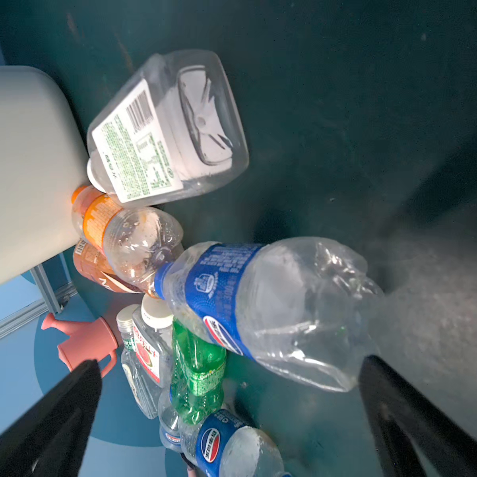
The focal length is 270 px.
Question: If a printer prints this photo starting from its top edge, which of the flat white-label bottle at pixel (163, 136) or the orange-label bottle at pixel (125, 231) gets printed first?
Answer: The flat white-label bottle.

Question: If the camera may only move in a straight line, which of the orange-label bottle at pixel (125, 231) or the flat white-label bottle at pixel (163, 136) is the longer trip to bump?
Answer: The orange-label bottle.

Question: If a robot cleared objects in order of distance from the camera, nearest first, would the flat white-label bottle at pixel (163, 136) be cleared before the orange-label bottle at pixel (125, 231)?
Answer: Yes.

